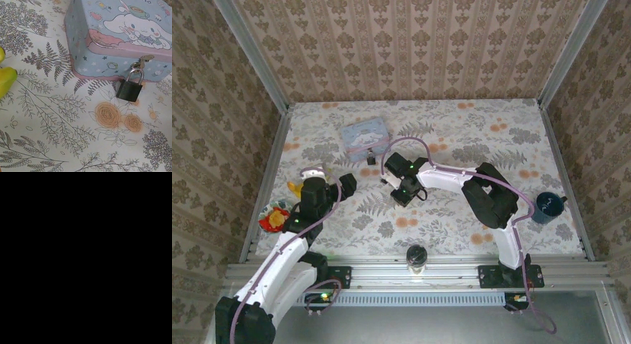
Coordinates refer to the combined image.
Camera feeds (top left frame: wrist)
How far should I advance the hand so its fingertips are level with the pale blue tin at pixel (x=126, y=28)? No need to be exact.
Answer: 0.20 m
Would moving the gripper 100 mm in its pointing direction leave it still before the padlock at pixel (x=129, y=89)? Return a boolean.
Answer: true
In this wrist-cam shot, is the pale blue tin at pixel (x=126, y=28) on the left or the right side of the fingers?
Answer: right
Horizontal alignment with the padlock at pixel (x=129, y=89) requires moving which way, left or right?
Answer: right
